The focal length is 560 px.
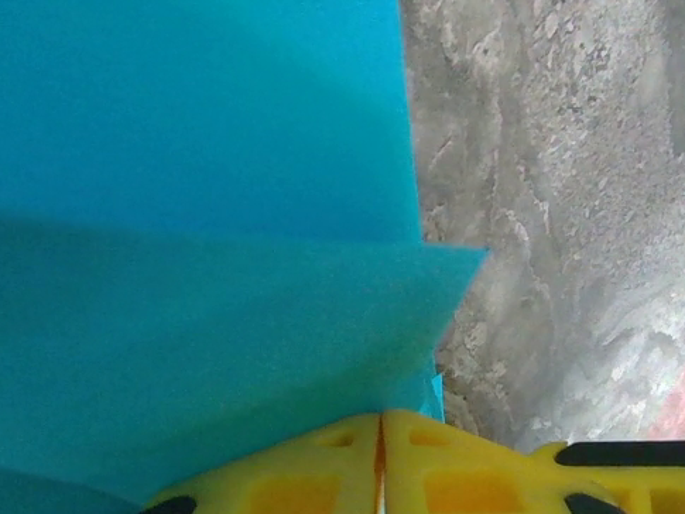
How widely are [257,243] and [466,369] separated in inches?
2.37

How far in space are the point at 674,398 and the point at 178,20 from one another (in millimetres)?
261

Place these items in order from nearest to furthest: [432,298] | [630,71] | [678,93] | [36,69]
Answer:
[36,69], [432,298], [630,71], [678,93]

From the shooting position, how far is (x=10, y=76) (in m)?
0.044

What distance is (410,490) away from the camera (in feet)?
0.214

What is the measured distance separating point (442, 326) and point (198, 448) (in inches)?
1.82

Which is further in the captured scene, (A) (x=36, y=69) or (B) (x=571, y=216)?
(B) (x=571, y=216)

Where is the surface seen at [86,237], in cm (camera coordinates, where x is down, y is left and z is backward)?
(-0.2, 2.4, -5.2)

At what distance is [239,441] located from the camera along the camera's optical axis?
7.4cm

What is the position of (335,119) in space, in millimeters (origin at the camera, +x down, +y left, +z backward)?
(-17, 1, -67)

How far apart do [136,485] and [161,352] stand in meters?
0.017

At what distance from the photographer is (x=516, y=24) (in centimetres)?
8.4

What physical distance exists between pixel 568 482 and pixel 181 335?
0.049 metres

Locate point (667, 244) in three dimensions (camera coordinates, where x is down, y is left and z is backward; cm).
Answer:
(-0.4, -10.0, -16.6)

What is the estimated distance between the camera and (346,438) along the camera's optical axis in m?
0.080

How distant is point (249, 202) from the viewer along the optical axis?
63 mm

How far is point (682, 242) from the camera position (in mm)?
176

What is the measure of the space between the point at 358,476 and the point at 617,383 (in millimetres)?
139

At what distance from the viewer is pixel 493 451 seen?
0.074m

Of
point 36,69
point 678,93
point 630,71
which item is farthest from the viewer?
point 678,93

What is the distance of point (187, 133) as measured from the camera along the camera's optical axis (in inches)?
2.17

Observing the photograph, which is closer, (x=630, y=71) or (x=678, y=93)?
(x=630, y=71)

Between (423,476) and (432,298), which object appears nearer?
(423,476)
